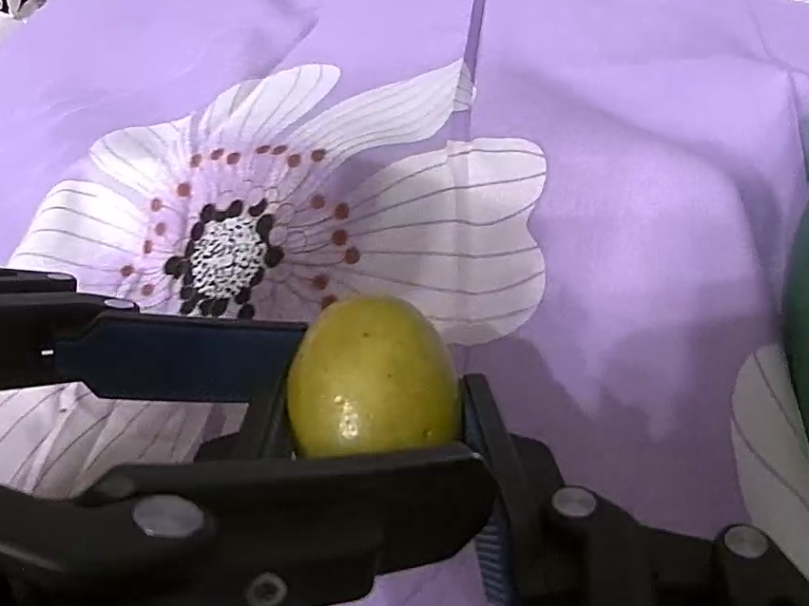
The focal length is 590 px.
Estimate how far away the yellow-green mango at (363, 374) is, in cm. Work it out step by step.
Physical size ≈ 3.1 cm
Endpoints: (286, 380), (455, 369)
Apparent size = √((455 - 286)² + (380 - 369)²) = 169 px
Distance from the camera = focal length × physical size / apparent size = 590 × 3.1 / 169 = 10.8 cm
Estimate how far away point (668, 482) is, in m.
0.127
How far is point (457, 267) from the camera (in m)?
0.196
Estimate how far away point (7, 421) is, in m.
0.185
